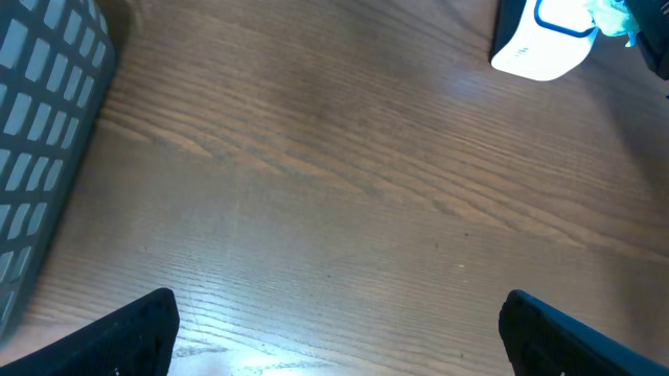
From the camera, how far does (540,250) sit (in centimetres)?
40.3

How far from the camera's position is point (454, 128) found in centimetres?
39.2

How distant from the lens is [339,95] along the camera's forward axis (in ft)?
1.217

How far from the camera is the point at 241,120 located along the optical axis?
0.352 meters

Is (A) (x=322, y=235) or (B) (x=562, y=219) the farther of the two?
(B) (x=562, y=219)

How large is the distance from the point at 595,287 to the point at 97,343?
511 millimetres

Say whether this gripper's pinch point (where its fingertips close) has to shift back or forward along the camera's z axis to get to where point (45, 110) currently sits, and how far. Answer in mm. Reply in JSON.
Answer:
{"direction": "forward", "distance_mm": 139}

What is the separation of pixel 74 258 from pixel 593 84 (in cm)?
61.9

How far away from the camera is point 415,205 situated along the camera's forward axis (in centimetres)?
37.9

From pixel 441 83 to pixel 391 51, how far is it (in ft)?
0.225

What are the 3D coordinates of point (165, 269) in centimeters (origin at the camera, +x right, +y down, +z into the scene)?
(-16.8, 8.0, 33.2)

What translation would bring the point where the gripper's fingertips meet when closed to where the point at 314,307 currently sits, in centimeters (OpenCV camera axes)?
(-2.2, 9.0, 25.9)

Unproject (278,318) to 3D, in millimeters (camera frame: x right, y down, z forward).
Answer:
(-59, 133, 348)

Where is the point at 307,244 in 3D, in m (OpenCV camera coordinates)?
(-0.030, 0.059, 0.357)

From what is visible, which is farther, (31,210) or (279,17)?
(279,17)

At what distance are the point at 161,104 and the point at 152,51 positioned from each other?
2.19 inches

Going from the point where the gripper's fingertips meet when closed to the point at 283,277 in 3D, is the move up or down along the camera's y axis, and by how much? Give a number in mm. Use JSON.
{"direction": "down", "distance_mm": 58}

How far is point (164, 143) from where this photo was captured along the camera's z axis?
338 mm

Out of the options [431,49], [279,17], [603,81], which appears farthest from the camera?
[603,81]

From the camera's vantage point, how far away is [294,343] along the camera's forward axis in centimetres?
34.9

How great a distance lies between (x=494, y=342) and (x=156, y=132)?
0.433 metres

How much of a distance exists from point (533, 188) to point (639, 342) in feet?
0.780

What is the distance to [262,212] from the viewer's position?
0.351 meters

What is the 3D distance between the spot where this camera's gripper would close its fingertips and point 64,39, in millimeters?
267

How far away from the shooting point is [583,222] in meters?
0.415

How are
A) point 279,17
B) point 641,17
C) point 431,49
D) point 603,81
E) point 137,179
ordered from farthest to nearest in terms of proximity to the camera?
1. point 603,81
2. point 431,49
3. point 279,17
4. point 137,179
5. point 641,17
